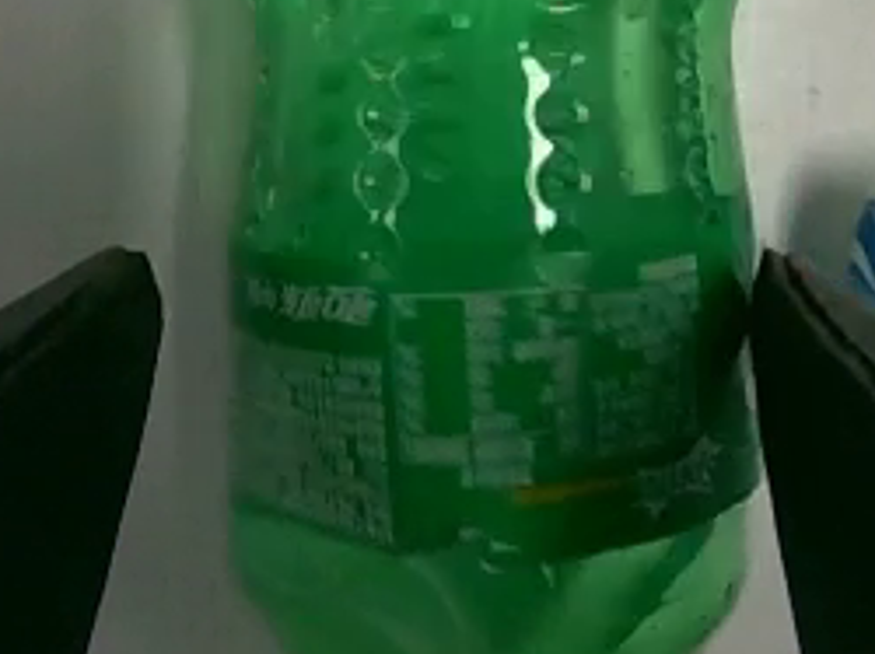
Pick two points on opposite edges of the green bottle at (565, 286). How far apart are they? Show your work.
Real size ≈ 5.4 cm
Edges: (229, 286), (747, 286)
Apparent size = 747 - 229 = 518 px
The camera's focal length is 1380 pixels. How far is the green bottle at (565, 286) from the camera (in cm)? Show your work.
Depth = focal length * real size / apparent size = 1380 * 5.4 / 518 = 14.4 cm
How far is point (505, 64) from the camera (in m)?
0.133
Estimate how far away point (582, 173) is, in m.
0.132
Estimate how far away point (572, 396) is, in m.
0.132
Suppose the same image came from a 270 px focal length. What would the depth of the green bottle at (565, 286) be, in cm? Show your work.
Depth = focal length * real size / apparent size = 270 * 5.4 / 518 = 2.8 cm
